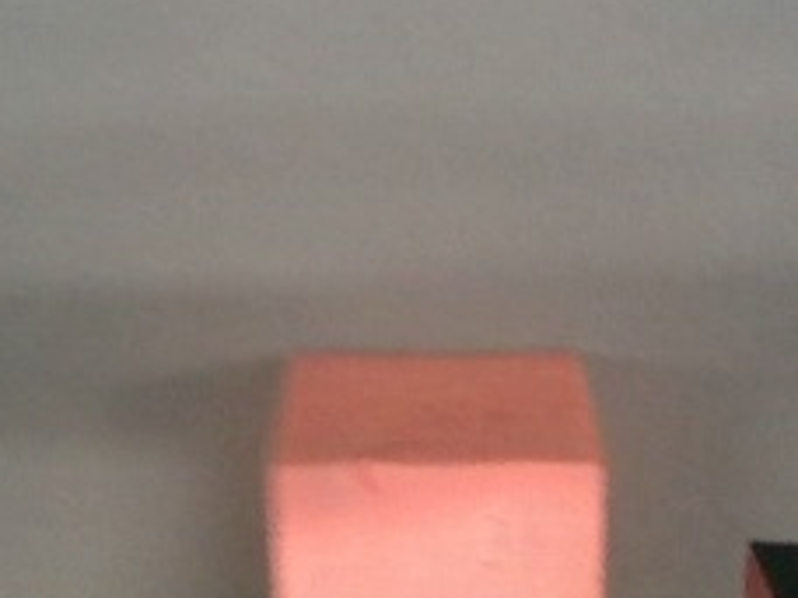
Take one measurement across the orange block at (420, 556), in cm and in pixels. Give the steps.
True size ~ 6.0 cm
Edges: (268, 559), (608, 553)
Size in the image = sqrt((608 - 268)**2 + (559 - 553)**2) = 340 px
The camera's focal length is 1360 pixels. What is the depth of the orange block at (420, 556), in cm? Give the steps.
Distance = focal length * true size / size in the image = 1360 * 6.0 / 340 = 24.0 cm
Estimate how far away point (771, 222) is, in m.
0.288
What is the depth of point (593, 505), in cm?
24.0
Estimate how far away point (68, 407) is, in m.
0.295
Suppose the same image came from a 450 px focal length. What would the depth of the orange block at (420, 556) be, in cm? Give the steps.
Distance = focal length * true size / size in the image = 450 * 6.0 / 340 = 7.9 cm
